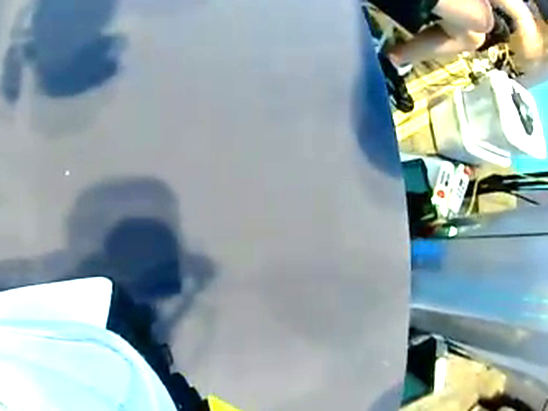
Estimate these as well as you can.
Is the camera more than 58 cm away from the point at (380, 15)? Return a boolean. true
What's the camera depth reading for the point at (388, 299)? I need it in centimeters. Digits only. 41.6
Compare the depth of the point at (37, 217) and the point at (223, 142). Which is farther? point at (223, 142)
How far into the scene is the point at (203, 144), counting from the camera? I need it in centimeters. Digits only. 35.3
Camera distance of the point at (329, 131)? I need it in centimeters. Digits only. 41.3
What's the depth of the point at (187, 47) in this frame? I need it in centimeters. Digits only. 36.4
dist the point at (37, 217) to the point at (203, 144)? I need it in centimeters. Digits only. 18.3
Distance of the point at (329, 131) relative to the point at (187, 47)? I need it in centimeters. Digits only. 18.9
